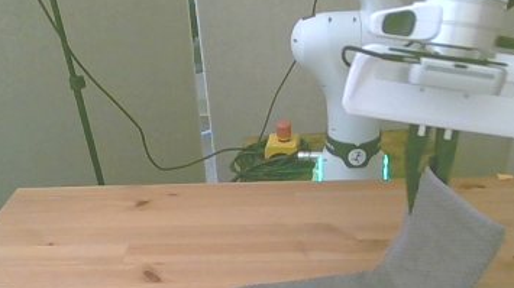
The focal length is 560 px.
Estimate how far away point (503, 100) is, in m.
0.562
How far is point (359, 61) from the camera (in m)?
0.561
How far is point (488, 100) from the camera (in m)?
0.563
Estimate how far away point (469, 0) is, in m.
0.514
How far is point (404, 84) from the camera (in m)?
0.568
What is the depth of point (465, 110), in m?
0.569
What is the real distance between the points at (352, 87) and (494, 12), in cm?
14.7
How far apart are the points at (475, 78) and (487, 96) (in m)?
0.021
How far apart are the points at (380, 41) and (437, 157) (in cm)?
13.6
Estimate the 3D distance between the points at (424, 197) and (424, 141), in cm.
6.2
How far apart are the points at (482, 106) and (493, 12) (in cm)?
9.0
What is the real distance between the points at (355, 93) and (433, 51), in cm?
8.5
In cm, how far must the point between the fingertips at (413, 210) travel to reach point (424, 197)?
2.3
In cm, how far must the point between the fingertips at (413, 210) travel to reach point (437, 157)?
6.7
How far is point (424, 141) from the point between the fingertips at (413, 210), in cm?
8.1
